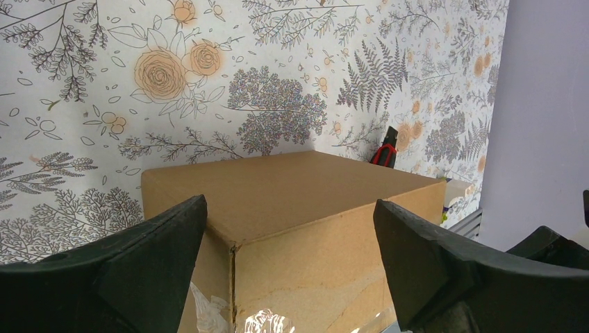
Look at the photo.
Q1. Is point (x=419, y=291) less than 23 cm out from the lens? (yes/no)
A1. Yes

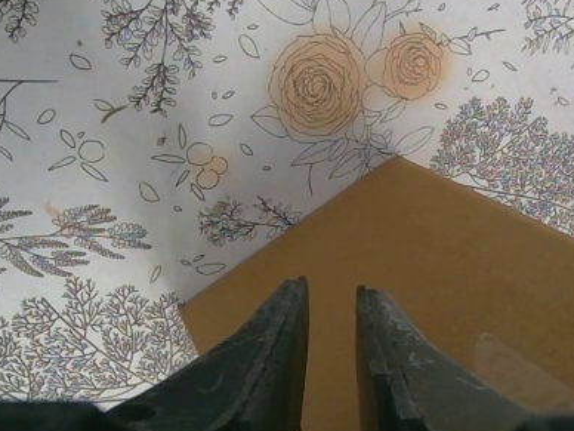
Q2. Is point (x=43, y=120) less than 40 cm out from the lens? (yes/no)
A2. Yes

